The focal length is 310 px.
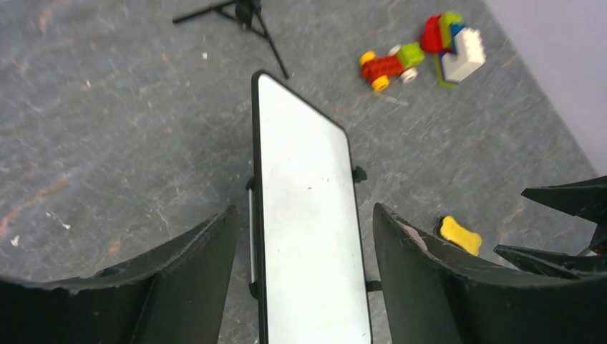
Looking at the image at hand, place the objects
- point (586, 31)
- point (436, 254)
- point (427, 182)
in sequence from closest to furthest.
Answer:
point (436, 254)
point (427, 182)
point (586, 31)

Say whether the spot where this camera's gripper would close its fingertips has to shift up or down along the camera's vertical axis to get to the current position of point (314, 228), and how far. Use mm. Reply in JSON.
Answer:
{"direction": "down", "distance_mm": 38}

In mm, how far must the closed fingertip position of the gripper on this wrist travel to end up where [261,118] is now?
151

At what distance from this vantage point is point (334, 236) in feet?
1.144

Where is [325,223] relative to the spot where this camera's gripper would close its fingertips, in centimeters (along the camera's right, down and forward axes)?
(2.0, 3.6, 18.8)

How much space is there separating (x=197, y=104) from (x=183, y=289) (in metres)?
0.389

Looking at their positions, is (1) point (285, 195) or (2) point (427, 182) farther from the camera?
(2) point (427, 182)

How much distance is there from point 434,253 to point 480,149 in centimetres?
54.7

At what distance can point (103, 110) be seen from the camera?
0.398 m

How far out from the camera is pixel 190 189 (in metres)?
0.398

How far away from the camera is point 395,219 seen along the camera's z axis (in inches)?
4.60

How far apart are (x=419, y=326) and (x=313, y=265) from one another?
21.7 cm

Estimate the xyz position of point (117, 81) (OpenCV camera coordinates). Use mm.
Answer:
(-258, -123, 414)

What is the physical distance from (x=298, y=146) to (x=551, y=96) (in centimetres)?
63.8

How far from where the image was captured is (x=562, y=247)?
54.0 centimetres

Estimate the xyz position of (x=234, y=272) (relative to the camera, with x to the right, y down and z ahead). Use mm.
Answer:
(-92, 124, 383)

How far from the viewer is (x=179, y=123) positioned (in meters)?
0.420

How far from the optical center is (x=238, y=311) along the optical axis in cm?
37.2

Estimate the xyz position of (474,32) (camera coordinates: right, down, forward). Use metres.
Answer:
(0.284, -0.240, 0.525)

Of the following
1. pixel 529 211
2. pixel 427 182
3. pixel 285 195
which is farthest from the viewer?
pixel 529 211

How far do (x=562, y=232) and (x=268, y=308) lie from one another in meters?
0.581

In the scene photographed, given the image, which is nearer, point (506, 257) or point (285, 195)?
point (285, 195)

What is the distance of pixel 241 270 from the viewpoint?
1.267 feet

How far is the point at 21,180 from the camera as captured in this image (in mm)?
351

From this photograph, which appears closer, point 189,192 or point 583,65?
point 189,192

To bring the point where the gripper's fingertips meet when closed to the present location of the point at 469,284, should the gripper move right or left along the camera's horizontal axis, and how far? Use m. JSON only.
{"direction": "right", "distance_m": 0.033}

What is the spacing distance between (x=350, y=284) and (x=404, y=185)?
199mm
